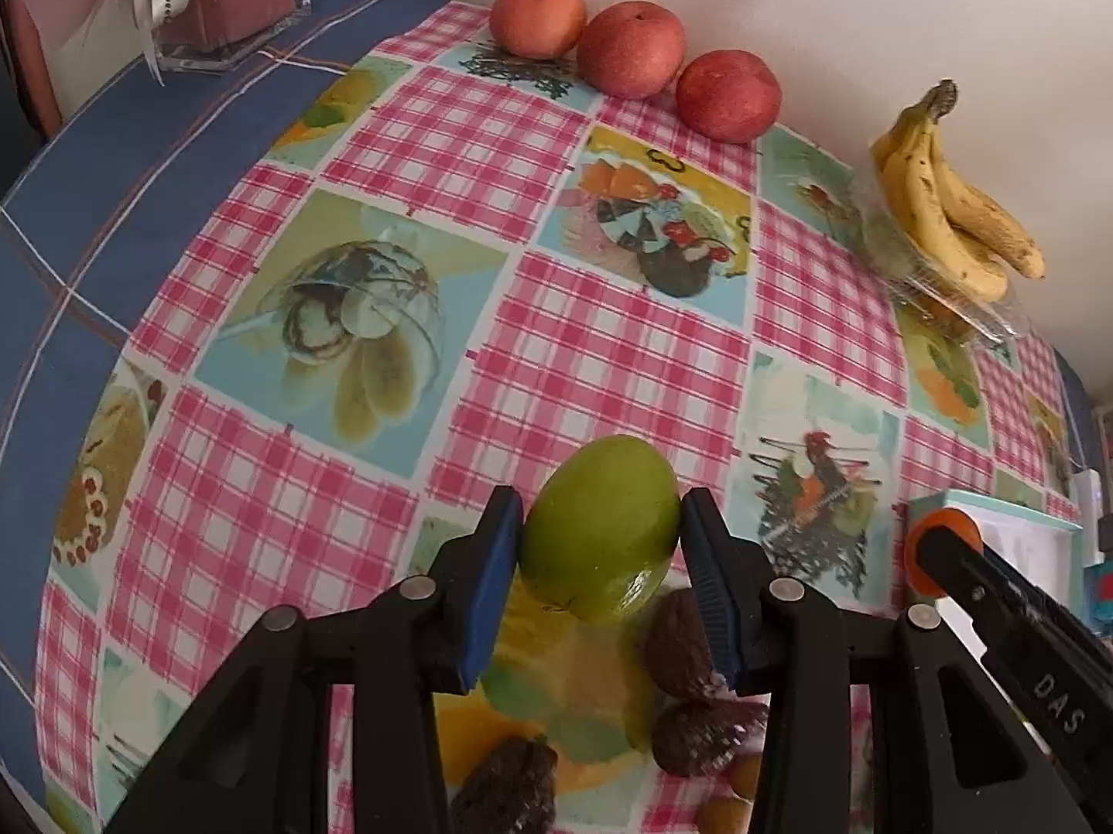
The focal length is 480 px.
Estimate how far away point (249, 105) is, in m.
0.215
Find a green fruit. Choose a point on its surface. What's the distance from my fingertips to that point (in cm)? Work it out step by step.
Where the fingertips would meet: pixel (594, 496), depth: about 13.1 cm
Green fruit: pixel (597, 542), depth: about 10.0 cm
Forward = object depth - fingertip depth = 10.0 - 13.1 = -3.1 cm
Right of the fingertips: about 0.1 cm
Down from the fingertips: about 0.3 cm
Total distance = sqrt(forward^2 + right^2 + down^2) = sqrt((-3.1)^2 + 0.1^2 + 0.3^2) = 3.1 cm
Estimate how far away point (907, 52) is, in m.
0.266
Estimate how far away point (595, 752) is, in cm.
14.5
